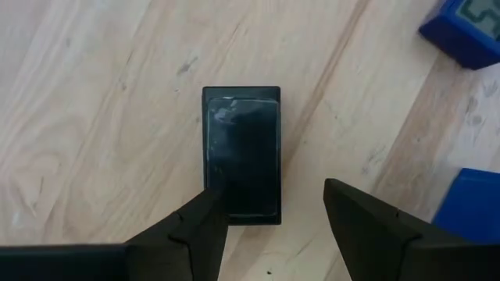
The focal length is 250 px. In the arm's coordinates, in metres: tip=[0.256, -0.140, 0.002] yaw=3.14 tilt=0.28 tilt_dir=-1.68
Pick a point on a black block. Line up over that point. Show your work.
Black block: pixel (241, 154)
Where the gripper would land: (275, 187)
Gap right in the picture: about -0.015 m
Gap up in the picture: about 0.015 m
Picture right, in the arm's axes = (cos(yaw), sin(yaw)) = (cos(3.14), sin(3.14)) = (-1.000, 0.002)
Picture up, in the arm's axes = (-sin(yaw), cos(yaw)) = (-0.002, -1.000)
Move = gap right * picture right + gap up * picture up = -0.015 * (-1.000, 0.002) + 0.015 * (-0.002, -1.000) = (0.015, -0.015) m
New position = tip + move = (0.256, -0.140) + (0.015, -0.015) = (0.271, -0.155) m
Length of the move = sqrt(0.015^2 + (-0.015)^2) = 0.021 m
Already lined up (within 0.02 m)? 0.021 >= 0.02, so no
